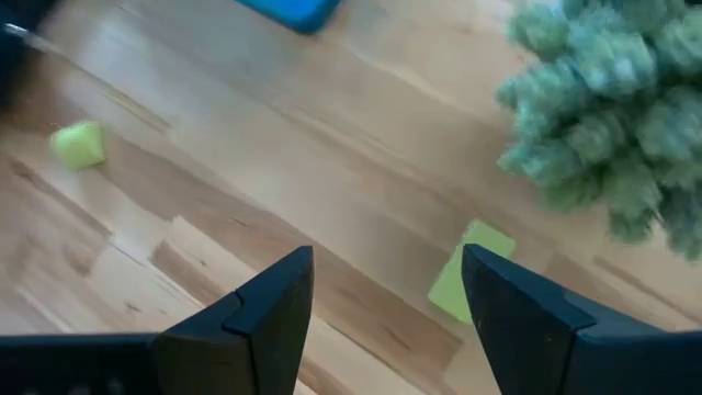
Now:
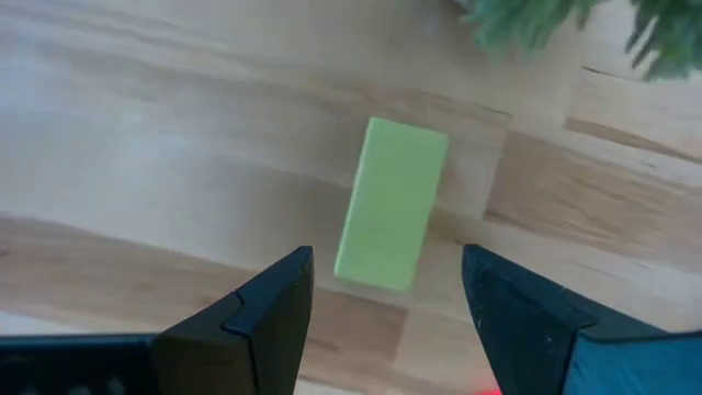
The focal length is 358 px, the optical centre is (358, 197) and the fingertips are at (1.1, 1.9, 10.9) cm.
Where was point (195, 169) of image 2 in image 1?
[369, 217]
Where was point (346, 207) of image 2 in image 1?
[444, 263]
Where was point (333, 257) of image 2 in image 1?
[427, 289]
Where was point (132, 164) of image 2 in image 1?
[337, 203]
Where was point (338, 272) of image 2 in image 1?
[430, 297]
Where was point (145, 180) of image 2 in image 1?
[340, 213]
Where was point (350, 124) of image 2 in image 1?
[462, 218]
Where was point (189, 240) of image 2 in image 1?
[347, 251]
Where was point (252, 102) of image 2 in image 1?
[413, 192]
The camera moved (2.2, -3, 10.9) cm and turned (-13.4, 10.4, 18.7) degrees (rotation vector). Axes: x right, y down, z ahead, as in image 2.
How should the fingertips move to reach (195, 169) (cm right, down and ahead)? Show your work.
Same point in image 1: (369, 217)
Lens distortion: small
Corrected for the turn = (369, 217) rotated by (13.4, -10.4, -18.7) degrees = (296, 140)
Parallax in x = 296 − 195 = 101 px
Pixels from centre = 296 − 358 = -62 px
Depth = (focal length × move right − pixels from centre × move ahead) ÷ parallax = (358 × 2.2 − (-62) × 10.9) ÷ 101 = (787.6 − (-675.8)) ÷ 101 = 1463.4 ÷ 101 = 14.5 cm
Right of the camera = (x − centre x) × depth ÷ focal length = (195 − 358) × 14.5 ÷ 358 = -6.6 cm
Down from the camera = (y − centre y) × depth ÷ focal length = (169 − 197) × 14.5 ÷ 358 = -1.1 cm
Offset = (right, down, depth) − fingertips = (-6.6, -1.1, 14.5) − (1.1, 1.9, 10.9) = (-7.7, -3.0, 3.6) cm
Between the fingers? no
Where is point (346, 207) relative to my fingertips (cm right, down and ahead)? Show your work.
Same point in image 1: (444, 263)
Lens distortion: small
Corrected for the turn = (444, 263) rotated by (13.4, -10.4, -18.7) degrees = (380, 160)
Parallax in y = 160 − 207 = -47 px
Pixels from centre = 160 − 197 = -37 px
Depth = (focal length × move down − pixels from centre × move ahead) ÷ parallax = (358 × (-3) − (-37) × 10.9) ÷ (-47) = (-1074 − (-403.3)) ÷ (-47) = -670.7 ÷ (-47) = 14.3 cm
Right of the camera = (x − centre x) × depth ÷ focal length = (346 − 358) × 14.3 ÷ 358 = -0.5 cm
Down from the camera = (y − centre y) × depth ÷ focal length = (207 − 197) × 14.3 ÷ 358 = 0.4 cm
Offset = (right, down, depth) − fingertips = (-0.5, 0.4, 14.3) − (1.1, 1.9, 10.9) = (-1.6, -1.5, 3.4) cm
Between the fingers? no
